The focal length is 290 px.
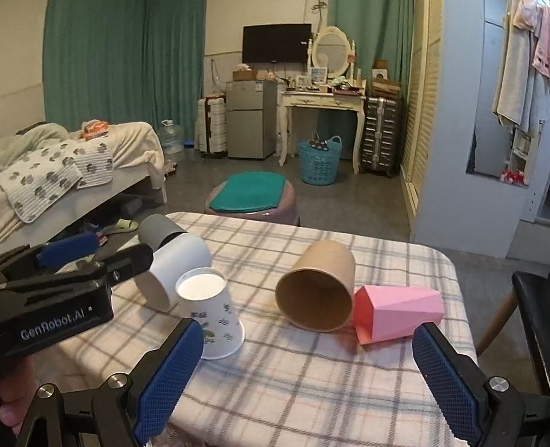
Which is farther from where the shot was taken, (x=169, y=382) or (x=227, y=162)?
(x=227, y=162)

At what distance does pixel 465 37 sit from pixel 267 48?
7.106ft

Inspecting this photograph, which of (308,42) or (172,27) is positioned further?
(172,27)

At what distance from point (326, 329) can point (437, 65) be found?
1565 millimetres

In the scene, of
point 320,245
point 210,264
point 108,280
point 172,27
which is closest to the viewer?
point 108,280

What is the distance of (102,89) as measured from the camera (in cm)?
263.0

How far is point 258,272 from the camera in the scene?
0.42 metres

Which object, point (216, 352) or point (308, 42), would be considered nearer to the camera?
point (216, 352)

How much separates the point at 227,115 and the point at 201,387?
2797mm

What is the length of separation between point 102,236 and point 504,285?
2.20 meters

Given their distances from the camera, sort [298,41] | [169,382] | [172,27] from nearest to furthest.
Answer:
[169,382], [298,41], [172,27]

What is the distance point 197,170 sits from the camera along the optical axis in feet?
8.60

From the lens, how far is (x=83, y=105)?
243.6 cm

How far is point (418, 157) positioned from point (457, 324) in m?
1.63

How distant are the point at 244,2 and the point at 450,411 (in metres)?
3.47

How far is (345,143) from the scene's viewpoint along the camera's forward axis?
2.63 m

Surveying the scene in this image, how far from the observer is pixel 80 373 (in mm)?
267

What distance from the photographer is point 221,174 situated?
2.51 m

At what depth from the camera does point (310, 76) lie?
2.51 m

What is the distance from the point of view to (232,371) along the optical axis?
268mm

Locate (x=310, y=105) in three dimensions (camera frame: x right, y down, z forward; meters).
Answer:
(0.293, -1.049, 2.360)

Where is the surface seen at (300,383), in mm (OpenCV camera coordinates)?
(22, 159, 251)

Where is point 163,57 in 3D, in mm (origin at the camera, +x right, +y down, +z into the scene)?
(-1516, -2168, 3078)
